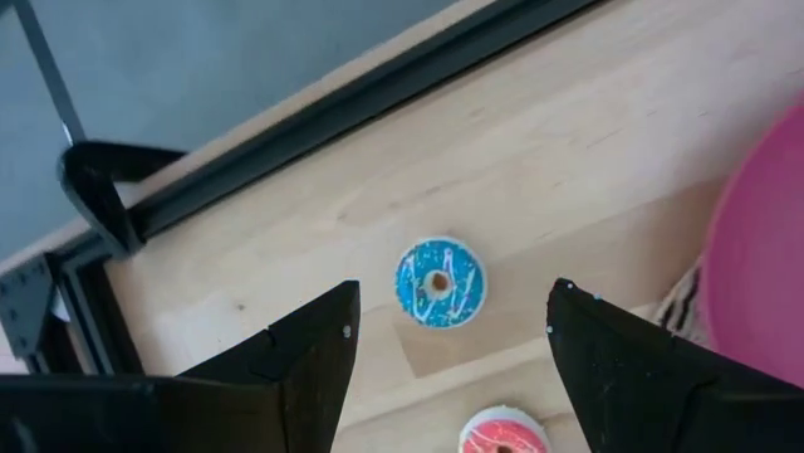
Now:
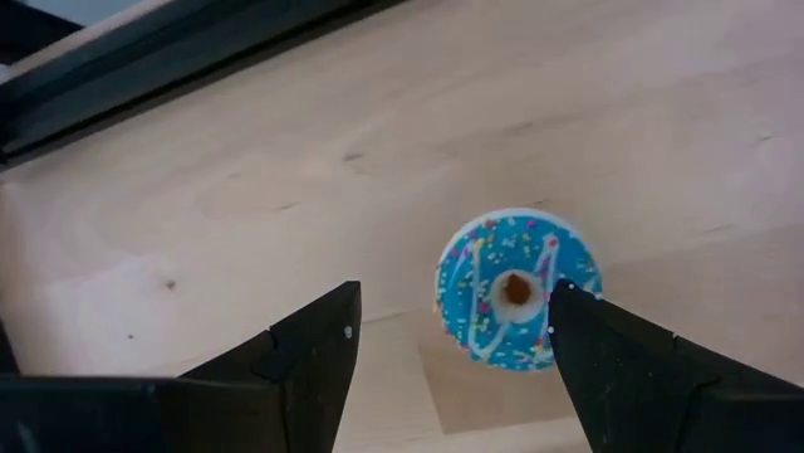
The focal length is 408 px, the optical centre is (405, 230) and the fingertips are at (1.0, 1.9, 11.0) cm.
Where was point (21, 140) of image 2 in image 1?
[153, 228]
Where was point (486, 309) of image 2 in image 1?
[421, 293]
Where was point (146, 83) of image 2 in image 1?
[227, 186]
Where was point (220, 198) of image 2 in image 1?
[269, 248]
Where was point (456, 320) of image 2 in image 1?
[406, 301]
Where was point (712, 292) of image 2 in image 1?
[550, 270]
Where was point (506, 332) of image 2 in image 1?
[434, 305]
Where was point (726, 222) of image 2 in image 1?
[549, 229]
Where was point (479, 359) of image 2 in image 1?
[422, 323]
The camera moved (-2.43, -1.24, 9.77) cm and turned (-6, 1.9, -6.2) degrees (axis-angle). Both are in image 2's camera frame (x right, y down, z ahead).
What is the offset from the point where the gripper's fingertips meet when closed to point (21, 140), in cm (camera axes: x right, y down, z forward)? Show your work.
Same point in image 1: (153, 228)
Lens distortion: small
Corrected for the turn = (153, 228) rotated by (6, -1.9, 6.2) degrees = (135, 156)
Disparity in x = 135 - 21 = 114 px
Pixels from centre = 135 - 405 = -270 px
Depth = (focal length * move right - pixels from centre * move ahead) / disparity = (408 * (-2.43) - (-270) * 9.77) / 114 = (-991.44 - (-2637.9)) / 114 = 1646.46 / 114 = 14.4 cm
Right of the camera ≈ -13.7 cm
Down from the camera ≈ -3.3 cm
From the fingertips = (right, down, depth) - fingertips = (-13.7, -3.3, 14.4) - (1.0, 1.9, 11.0) = (-14.7, -5.2, 3.4) cm
Between the fingers? no
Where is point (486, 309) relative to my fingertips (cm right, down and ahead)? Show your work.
Same point in image 1: (421, 293)
Lens distortion: small
Corrected for the turn = (421, 293) rotated by (6, -1.9, 6.2) degrees = (403, 250)
Disparity in x = 403 - 486 = -83 px
Pixels from centre = 403 - 405 = -2 px
Depth = (focal length * move right - pixels from centre * move ahead) / disparity = (408 * (-2.43) - (-2) * 9.77) / (-83) = (-991.44 - (-19.54)) / (-83) = -971.9 / (-83) = 11.7 cm
Right of the camera = (x - centre x) * depth / focal length = (486 - 405) * 11.7 / 408 = 2.3 cm
Down from the camera = (y - centre y) * depth / focal length = (309 - 230) * 11.7 / 408 = 2.3 cm
From the fingertips = (right, down, depth) - fingertips = (2.3, 2.3, 11.7) - (1.0, 1.9, 11.0) = (1.3, 0.4, 0.7) cm
Between the fingers? maybe
